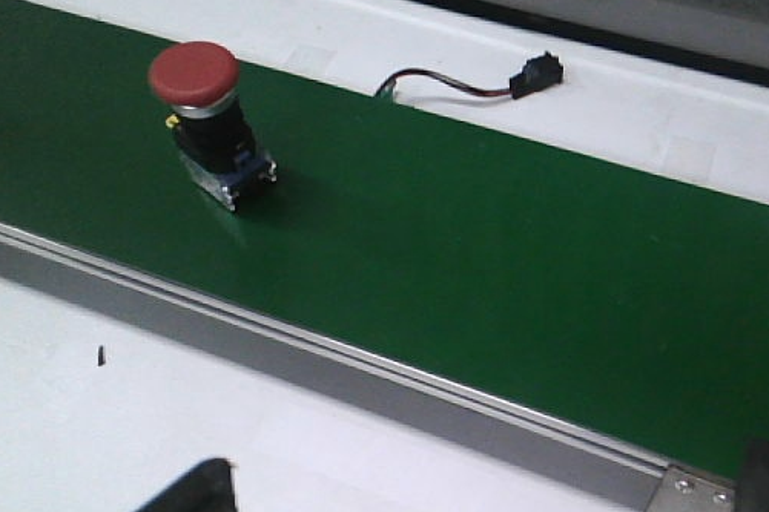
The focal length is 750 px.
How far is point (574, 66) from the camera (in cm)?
53.6
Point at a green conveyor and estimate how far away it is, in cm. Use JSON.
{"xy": [680, 319], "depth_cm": 34.3}
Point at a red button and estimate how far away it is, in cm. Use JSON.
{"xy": [194, 74], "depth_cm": 32.5}
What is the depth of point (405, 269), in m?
0.36
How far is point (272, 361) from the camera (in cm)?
41.4
